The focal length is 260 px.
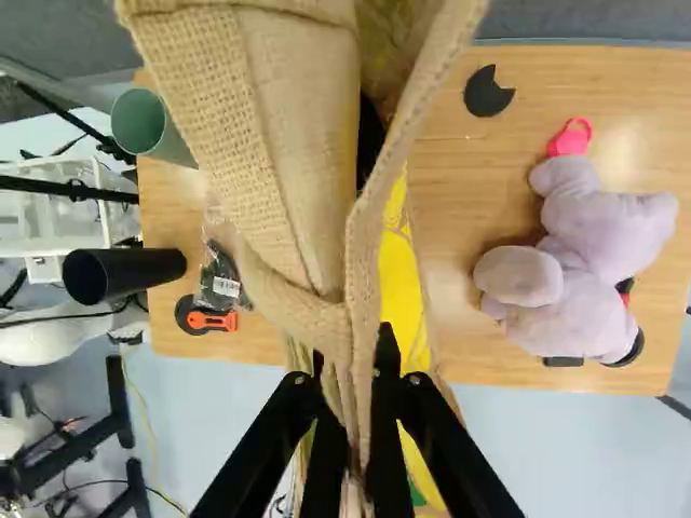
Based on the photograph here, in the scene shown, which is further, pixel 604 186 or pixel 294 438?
pixel 604 186

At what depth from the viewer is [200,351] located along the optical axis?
57.6 centimetres

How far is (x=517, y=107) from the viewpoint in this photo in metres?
0.426

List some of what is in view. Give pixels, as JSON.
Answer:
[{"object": "bag", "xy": [292, 140]}]

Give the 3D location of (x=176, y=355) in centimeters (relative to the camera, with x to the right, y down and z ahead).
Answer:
(-41.1, 19.8, 58.6)

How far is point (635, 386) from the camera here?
0.466 metres

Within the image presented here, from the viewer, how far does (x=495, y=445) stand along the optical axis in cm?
125.1

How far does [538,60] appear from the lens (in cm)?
41.1

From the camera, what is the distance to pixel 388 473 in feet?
0.281

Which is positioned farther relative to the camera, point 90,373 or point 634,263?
point 90,373

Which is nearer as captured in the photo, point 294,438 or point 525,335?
point 294,438

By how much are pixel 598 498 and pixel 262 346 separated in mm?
1850

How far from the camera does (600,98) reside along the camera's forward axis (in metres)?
0.408

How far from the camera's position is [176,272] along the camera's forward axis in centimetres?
52.8

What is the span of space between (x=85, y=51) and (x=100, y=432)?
1.824 m

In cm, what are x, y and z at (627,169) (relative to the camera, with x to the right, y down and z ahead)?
(45.9, -16.8, 41.8)

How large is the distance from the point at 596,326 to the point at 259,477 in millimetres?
377

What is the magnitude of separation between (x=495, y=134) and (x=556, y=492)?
175.3cm
